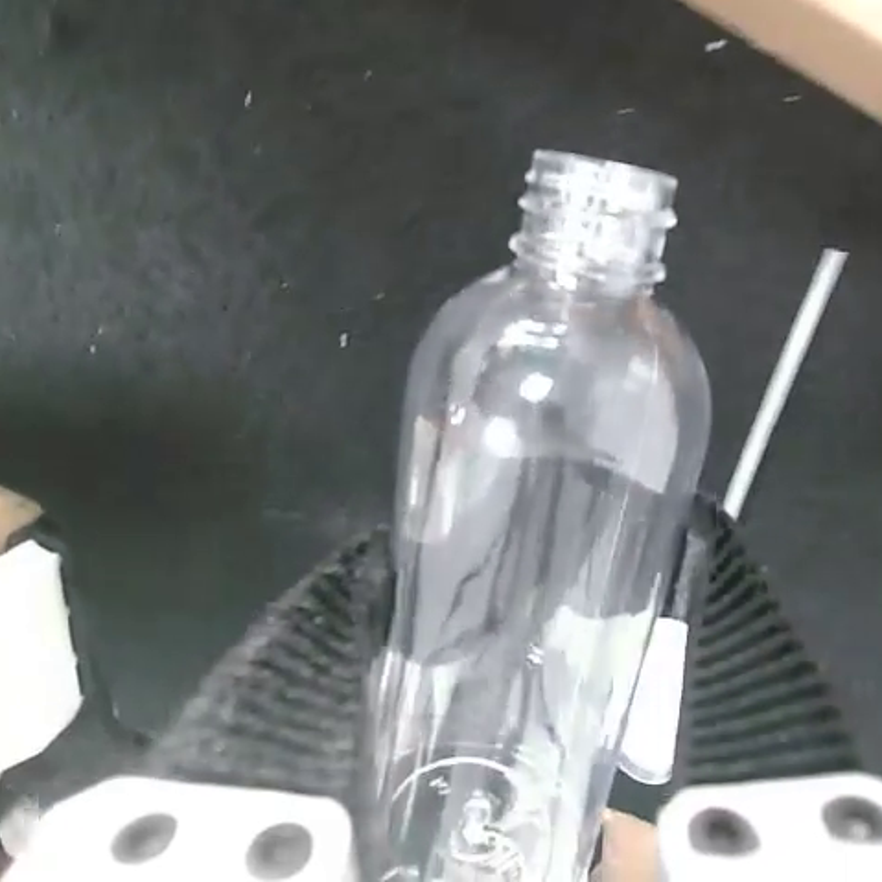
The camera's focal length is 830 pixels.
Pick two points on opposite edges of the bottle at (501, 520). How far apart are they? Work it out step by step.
True span ≈ 4.1 cm
Edges: (397, 507), (678, 542)
Apparent span = √((678 − 397)² + (542 − 507)²) = 283 px
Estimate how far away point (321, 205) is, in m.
0.200
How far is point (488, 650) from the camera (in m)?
0.116
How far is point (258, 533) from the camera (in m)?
0.225
